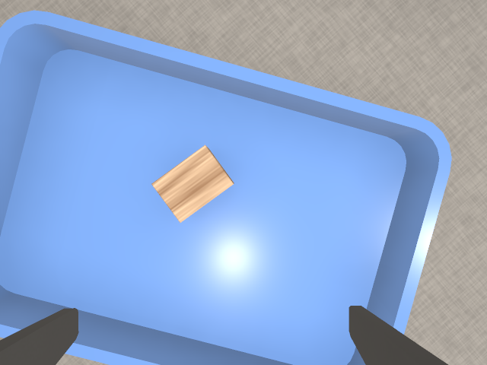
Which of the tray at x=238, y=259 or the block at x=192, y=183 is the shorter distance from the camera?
Looks like the block.
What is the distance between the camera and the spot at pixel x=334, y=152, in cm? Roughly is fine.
20 centimeters from the camera.
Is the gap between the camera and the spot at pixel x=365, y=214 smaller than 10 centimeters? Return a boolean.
false
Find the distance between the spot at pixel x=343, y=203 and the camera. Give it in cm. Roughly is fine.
Around 20 centimeters.
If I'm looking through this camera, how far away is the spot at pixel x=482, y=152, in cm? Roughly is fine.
Approximately 20 centimeters.
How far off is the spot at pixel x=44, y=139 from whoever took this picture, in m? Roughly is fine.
Around 0.19 meters.
